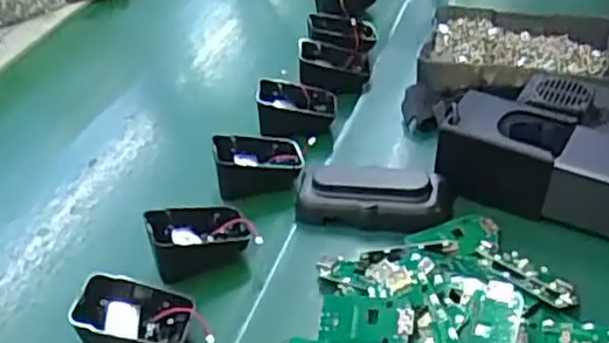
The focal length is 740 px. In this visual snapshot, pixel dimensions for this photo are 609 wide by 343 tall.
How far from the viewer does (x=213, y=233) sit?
51.7 centimetres

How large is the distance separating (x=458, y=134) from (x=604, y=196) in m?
0.10

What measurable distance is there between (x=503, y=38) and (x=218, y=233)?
34.1 cm

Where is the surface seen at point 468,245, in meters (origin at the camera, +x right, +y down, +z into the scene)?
(0.110, 0.050, 0.497)

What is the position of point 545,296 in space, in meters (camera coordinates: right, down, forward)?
(0.145, 0.075, 0.444)

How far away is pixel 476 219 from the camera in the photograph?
51.7cm

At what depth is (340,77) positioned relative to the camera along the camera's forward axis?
2.233 ft

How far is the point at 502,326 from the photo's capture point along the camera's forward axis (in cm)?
40.3

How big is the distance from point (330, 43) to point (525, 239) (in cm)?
30.1

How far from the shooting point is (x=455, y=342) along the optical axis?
0.40 metres

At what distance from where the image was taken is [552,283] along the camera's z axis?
452 mm

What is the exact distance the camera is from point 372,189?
517mm

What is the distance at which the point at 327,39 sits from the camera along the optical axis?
2.381 ft

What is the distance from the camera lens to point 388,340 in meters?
0.41

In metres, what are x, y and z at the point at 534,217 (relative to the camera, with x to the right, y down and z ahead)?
(0.162, 0.032, 0.519)

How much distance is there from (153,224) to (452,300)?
20.7 centimetres

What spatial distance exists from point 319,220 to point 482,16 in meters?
0.30

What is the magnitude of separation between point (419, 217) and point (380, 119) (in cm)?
15.4
